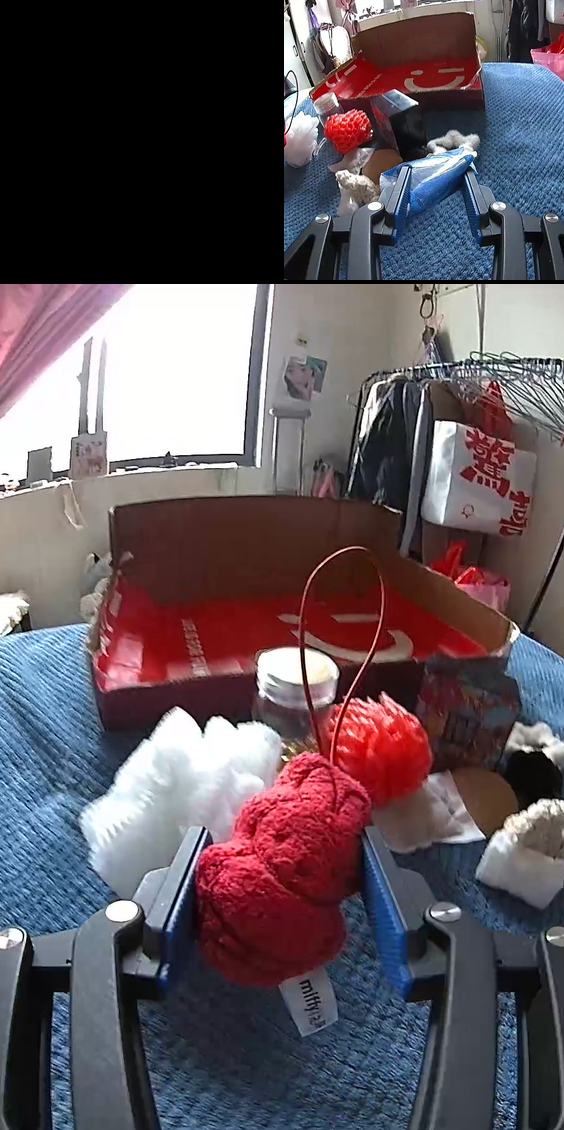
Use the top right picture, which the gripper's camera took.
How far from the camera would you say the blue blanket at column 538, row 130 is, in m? 0.224m.
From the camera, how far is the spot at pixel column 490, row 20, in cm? 142.4cm.
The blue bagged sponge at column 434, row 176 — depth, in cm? 10.7cm.
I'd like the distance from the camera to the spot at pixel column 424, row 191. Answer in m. 0.101m.
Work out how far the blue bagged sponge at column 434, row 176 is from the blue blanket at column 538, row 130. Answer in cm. 20.2cm.
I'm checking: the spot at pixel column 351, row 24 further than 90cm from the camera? Yep.
